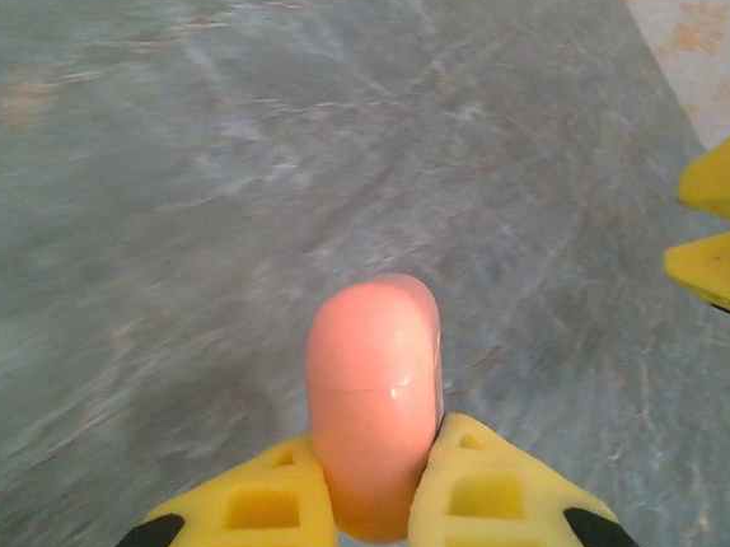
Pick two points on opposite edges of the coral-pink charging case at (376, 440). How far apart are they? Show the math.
Actual size ≈ 4.1 cm
Edge pixels: (370, 281), (381, 541)
Size in pixels = √((381 - 370)² + (541 - 281)²) = 260 px
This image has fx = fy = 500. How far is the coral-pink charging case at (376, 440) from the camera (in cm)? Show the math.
Distance = focal length · actual size / size in pixels = 500 · 4.1 / 260 = 7.9 cm
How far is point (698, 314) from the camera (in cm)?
35.4
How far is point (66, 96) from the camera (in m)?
0.15
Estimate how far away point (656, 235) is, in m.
0.36
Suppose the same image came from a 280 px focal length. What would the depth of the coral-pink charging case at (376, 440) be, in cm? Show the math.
Distance = focal length · actual size / size in pixels = 280 · 4.1 / 260 = 4.4 cm
